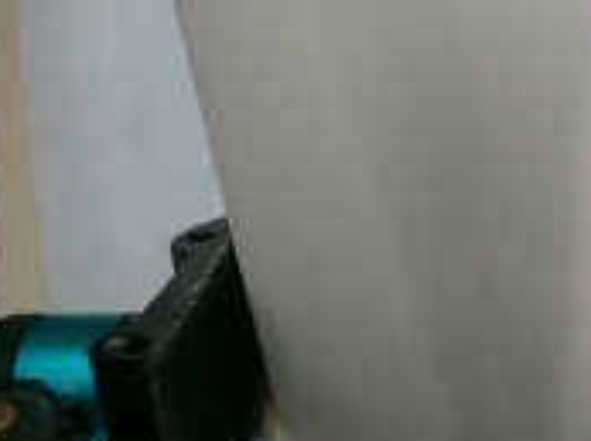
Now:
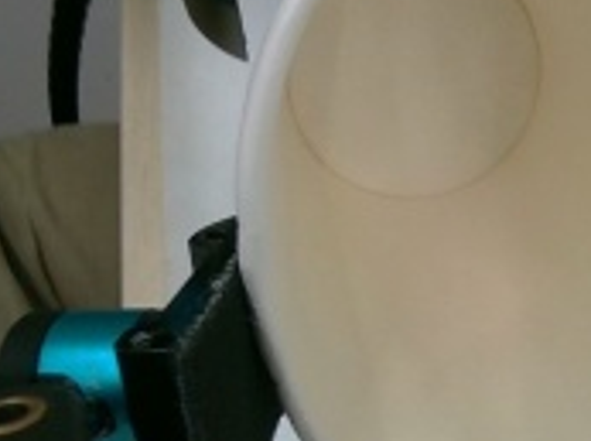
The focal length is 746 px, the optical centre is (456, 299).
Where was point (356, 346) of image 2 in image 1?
[216, 128]
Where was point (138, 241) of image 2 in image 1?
out of view
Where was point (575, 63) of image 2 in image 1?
out of view
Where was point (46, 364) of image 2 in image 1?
on the gripper
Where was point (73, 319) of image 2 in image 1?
on the gripper
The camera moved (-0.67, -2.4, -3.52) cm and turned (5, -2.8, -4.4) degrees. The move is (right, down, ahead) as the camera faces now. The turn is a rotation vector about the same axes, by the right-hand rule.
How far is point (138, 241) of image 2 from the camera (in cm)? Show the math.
Match in image 1: out of view, so can't triangulate
Depth by eye ~ 23.9 cm
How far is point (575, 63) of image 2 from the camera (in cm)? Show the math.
Match in image 1: out of view, so can't triangulate
Depth by eye ~ 13.8 cm
